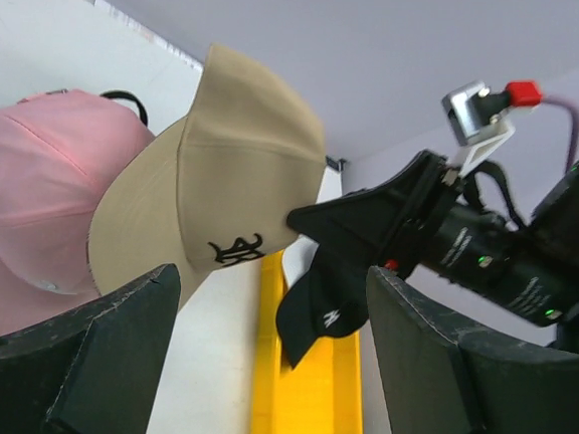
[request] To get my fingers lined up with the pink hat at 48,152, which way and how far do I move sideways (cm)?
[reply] left 17.4 centimeters
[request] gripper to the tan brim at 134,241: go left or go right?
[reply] left
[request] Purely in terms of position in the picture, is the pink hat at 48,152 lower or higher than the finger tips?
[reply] higher
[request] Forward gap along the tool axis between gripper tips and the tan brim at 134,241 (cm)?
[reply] 8.9 centimeters
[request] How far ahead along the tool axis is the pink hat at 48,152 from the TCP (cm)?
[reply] 14.8 centimeters
